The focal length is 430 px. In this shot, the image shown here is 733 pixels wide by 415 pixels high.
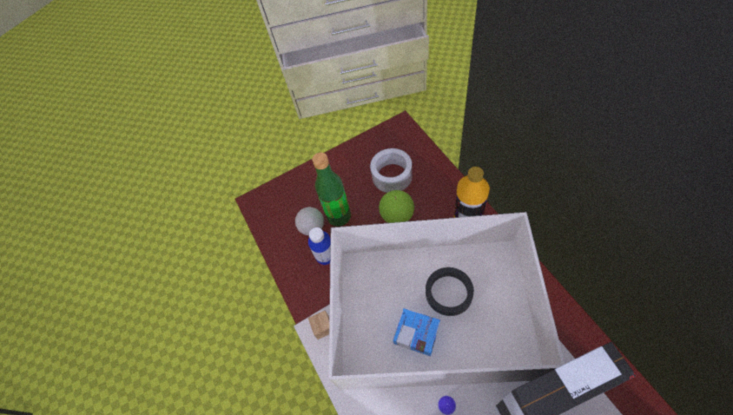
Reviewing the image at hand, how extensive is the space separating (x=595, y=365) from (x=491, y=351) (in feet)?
0.802

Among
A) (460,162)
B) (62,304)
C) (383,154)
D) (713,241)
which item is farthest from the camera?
(62,304)

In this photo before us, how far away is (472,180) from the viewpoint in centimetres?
87.0

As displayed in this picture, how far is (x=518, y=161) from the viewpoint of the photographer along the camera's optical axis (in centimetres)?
125.5

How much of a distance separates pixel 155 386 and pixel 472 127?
1.419 m

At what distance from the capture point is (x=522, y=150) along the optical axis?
3.979 feet

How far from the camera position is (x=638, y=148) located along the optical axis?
84.9 centimetres

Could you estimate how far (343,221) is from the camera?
103.9 centimetres

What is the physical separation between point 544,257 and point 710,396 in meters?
0.527

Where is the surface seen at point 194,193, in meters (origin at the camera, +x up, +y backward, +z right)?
(0.065, -1.972, -0.781)

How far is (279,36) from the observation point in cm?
172.3

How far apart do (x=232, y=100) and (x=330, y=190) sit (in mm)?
1558

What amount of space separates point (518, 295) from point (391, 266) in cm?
27.7

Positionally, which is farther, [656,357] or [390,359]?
[656,357]

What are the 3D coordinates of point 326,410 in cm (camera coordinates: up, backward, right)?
(-67.2, -144.2, -13.4)

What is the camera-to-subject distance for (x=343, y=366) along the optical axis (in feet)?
2.881

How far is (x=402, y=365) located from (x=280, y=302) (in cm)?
88.4

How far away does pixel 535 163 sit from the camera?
46.75 inches

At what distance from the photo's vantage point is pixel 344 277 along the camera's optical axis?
97.8 cm

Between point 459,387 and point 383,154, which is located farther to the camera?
point 383,154

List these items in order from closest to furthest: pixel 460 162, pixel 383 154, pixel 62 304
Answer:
pixel 383 154
pixel 460 162
pixel 62 304

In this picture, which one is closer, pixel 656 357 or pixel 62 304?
pixel 656 357

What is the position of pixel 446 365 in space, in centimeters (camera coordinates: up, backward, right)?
(-31.1, -85.8, 15.9)
